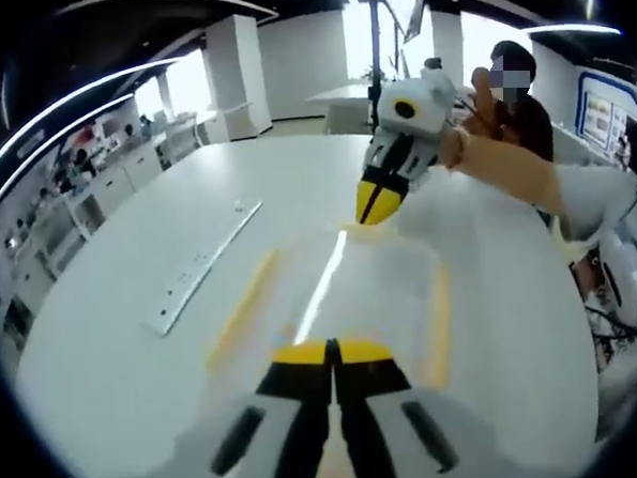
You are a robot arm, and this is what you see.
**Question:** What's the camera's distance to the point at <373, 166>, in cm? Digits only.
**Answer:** 24

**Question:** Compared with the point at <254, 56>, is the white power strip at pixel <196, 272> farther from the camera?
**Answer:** no

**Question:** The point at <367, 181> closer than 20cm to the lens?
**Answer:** no

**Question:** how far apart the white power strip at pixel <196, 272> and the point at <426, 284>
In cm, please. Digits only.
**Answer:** 31

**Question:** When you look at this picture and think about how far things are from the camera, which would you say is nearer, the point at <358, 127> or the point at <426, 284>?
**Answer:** point at <426, 284>

